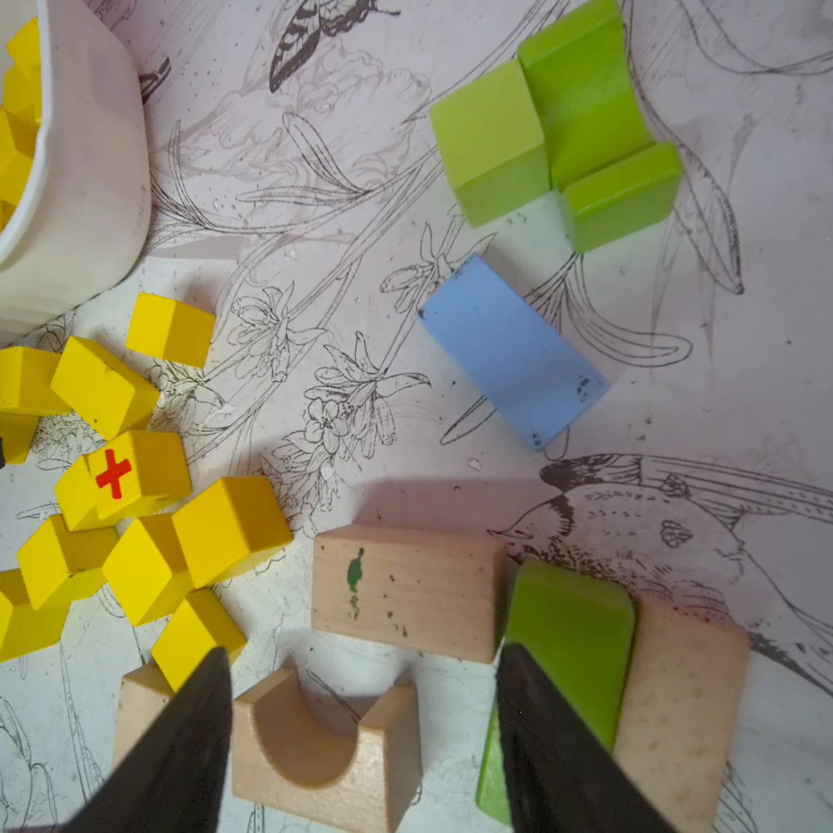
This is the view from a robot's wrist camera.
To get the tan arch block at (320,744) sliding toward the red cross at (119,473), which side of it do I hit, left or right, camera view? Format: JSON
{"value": "right"}

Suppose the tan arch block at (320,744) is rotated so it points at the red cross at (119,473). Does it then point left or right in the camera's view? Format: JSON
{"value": "left"}

